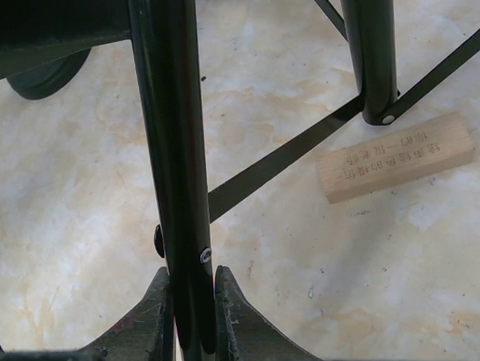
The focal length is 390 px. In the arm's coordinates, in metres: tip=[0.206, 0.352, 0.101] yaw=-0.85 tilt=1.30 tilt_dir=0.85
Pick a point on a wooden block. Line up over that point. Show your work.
Wooden block: at (430, 147)
Where the gripper would land: (271, 312)
Offset right in the picture ~ 0.096 m
Offset up in the picture ~ 0.073 m
Picture right, in the arm's axes = (cos(yaw), sin(yaw)) = (cos(-0.85), sin(-0.85)) = (0.660, -0.751)
Picture up, in the arm's axes = (-sin(yaw), cos(yaw)) = (0.751, 0.660)
Move = offset right * picture right + offset up * picture up = 0.096 * (0.660, -0.751) + 0.073 * (0.751, 0.660) = (0.118, -0.024) m
Target = tip + move = (0.206, 0.352) + (0.118, -0.024) = (0.324, 0.328) m
Length of the move = sqrt(0.118**2 + (-0.024)**2) = 0.120 m
Lined up to begin with (within 0.02 m)? 0.120 >= 0.02, so no
